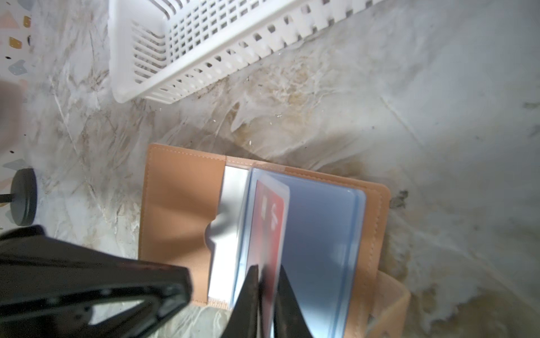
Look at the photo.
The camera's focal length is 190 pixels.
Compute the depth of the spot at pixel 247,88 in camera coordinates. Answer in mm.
140 mm.
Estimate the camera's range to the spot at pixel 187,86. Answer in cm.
15.0 cm.
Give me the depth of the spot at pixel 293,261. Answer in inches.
4.2 in.
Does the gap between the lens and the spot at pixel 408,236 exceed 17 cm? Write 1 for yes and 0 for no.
0
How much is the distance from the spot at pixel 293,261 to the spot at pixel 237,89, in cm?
11.8 cm.
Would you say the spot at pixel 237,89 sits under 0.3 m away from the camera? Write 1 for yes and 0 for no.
1
